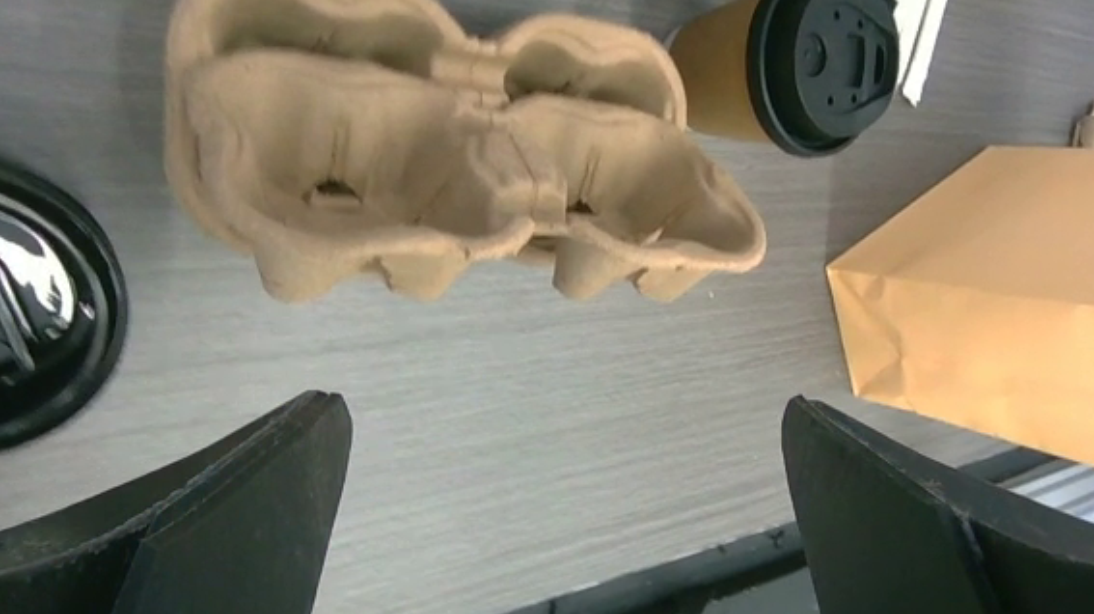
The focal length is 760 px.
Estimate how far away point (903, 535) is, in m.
0.095
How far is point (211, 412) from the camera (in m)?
0.321
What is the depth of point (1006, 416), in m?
0.457
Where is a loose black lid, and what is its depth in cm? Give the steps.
Position in the image: (22, 300)
Edge pixels: (44, 178), (44, 433)
Apparent size = 433 - 178 = 255 px
True size ~ 7.8 cm
Distance from the camera = focal length * true size / apparent size = 760 * 7.8 / 255 = 23.2 cm
